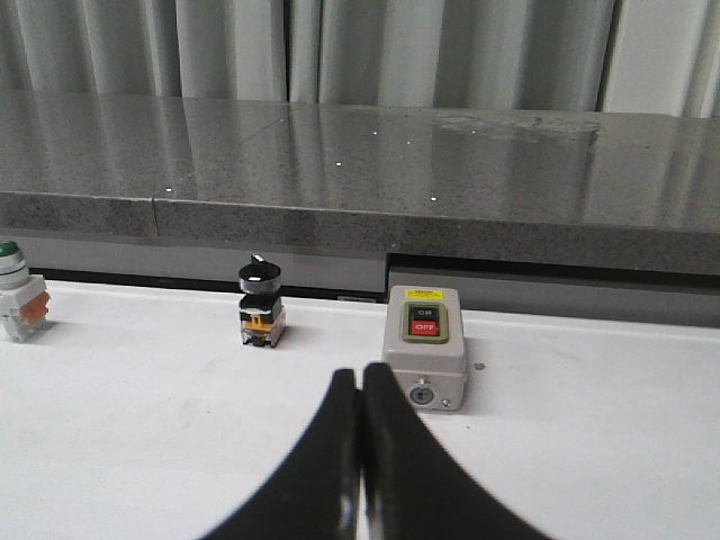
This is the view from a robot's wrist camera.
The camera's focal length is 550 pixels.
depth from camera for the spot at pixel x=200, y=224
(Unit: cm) 53 cm.
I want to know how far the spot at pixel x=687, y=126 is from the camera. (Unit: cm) 90 cm.
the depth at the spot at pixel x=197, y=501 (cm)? 33 cm.
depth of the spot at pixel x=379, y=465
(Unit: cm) 8 cm.
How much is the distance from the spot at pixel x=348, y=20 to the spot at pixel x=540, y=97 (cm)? 39 cm.
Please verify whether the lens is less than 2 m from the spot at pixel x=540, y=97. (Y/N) Y.
